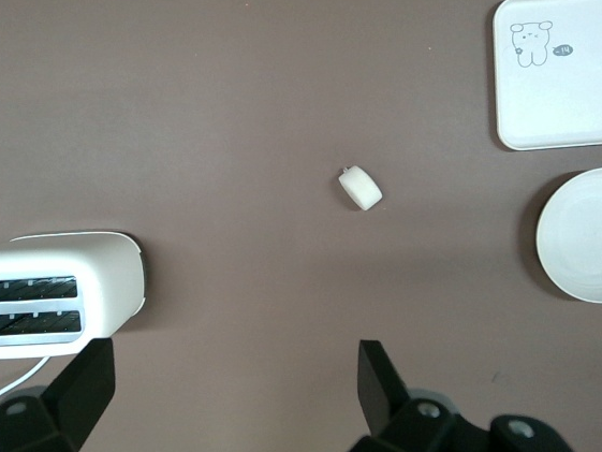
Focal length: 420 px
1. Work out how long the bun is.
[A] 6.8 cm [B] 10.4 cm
A
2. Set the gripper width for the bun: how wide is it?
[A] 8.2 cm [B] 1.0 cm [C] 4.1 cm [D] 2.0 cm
C
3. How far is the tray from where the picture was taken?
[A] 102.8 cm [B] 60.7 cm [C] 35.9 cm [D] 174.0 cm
B
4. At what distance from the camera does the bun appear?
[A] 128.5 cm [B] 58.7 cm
B
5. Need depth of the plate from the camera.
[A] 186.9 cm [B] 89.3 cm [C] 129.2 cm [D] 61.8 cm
D
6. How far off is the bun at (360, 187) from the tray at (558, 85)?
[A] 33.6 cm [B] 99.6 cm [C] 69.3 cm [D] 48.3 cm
A
